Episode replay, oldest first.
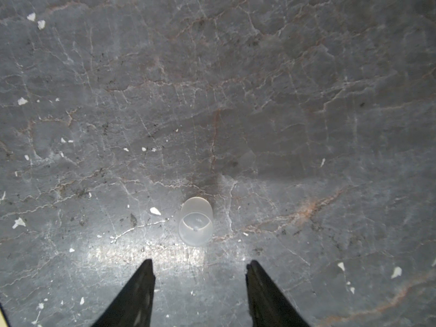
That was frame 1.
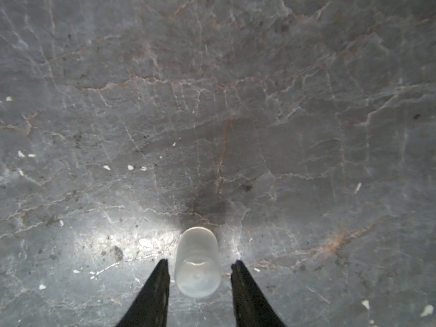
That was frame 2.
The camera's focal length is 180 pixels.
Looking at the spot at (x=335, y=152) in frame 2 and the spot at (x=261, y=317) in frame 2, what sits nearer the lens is the spot at (x=261, y=317) in frame 2.
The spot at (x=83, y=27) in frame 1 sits 5 inches from the camera.
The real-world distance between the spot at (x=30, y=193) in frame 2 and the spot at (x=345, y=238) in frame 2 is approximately 8 inches.
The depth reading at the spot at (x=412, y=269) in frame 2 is 5 inches.
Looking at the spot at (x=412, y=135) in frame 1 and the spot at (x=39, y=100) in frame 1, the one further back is the spot at (x=412, y=135) in frame 1.
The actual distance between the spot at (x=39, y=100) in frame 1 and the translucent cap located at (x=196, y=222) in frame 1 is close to 6 inches.
